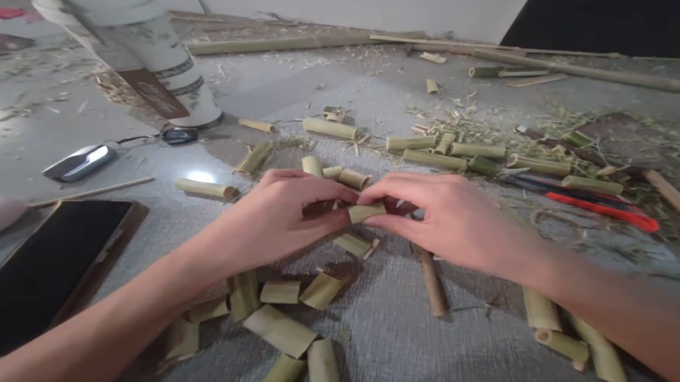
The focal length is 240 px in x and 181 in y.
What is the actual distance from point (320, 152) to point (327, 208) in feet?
0.438

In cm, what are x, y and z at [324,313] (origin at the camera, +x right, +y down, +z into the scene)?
(-1.1, 13.8, 21.6)

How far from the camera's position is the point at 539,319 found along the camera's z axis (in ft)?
0.607

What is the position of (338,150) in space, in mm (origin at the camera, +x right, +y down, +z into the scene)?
(0, -72, 324)

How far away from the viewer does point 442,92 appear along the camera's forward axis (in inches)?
15.60

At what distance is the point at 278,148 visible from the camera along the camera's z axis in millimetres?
330

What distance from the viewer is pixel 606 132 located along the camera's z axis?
12.75 inches

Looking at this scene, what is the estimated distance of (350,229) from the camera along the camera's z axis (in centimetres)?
25.7

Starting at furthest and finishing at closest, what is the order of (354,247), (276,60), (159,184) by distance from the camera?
(276,60), (159,184), (354,247)

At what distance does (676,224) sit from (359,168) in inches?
14.86

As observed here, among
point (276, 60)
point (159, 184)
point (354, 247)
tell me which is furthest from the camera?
point (276, 60)

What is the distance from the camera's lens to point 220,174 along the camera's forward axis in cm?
30.8

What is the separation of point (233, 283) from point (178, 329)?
0.169 feet

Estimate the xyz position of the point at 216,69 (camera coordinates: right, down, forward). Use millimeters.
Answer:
(-213, -284, 447)

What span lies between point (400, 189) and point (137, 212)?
0.272 meters

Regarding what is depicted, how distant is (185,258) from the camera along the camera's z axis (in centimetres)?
17.7

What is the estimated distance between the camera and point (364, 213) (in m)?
0.215

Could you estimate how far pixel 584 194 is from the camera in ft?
0.825

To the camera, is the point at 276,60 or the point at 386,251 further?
the point at 276,60

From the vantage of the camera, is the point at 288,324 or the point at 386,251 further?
the point at 386,251

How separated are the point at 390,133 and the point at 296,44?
13.56 inches

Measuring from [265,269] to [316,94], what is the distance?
0.347 meters

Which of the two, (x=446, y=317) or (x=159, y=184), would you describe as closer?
(x=446, y=317)
